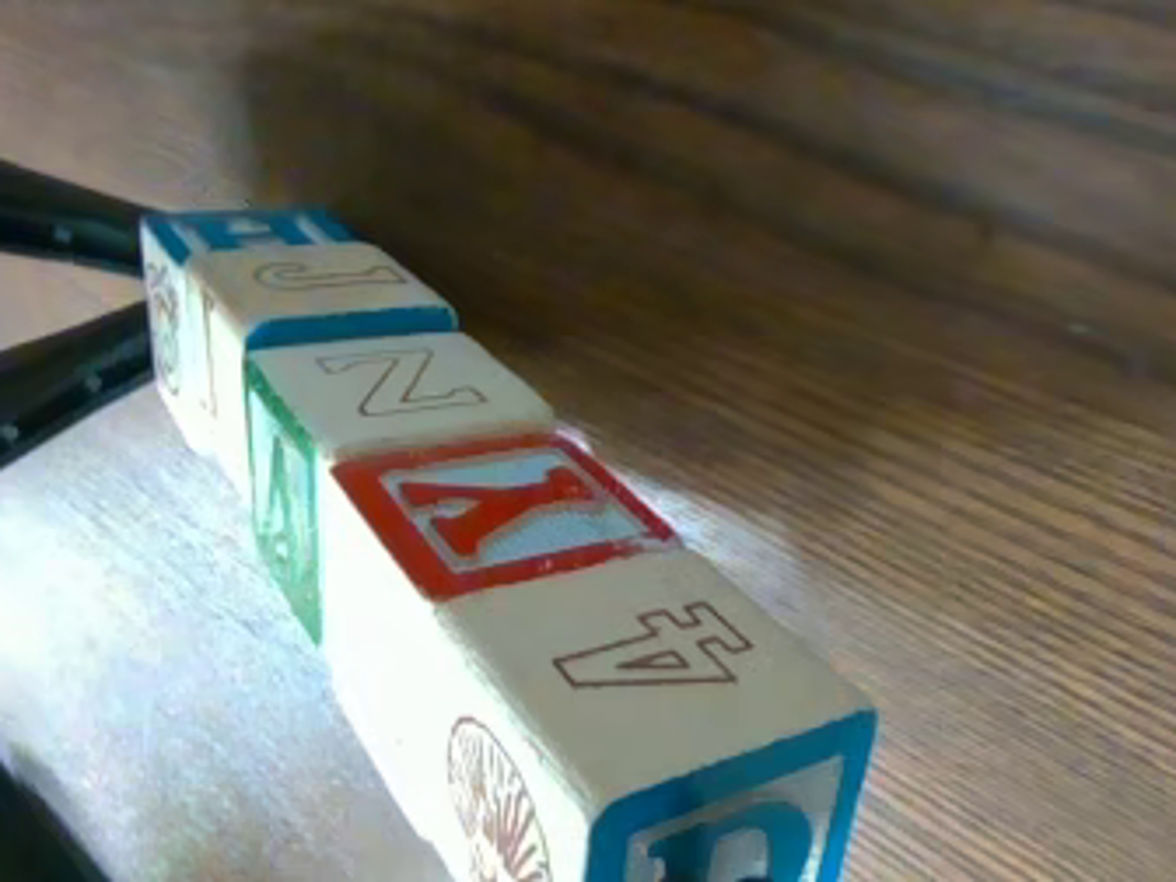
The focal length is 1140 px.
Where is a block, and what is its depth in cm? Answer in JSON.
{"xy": [264, 278], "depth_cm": 16.2}
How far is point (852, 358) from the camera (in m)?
0.137
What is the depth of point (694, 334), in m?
0.153
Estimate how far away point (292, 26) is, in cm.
19.3
